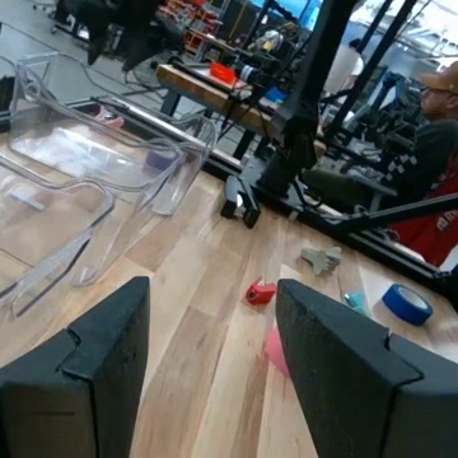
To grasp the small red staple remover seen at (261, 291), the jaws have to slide right.
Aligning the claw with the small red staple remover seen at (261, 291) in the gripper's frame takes 0.079 m right and 0.159 m down.
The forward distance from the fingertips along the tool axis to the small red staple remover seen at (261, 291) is 0.304 m.
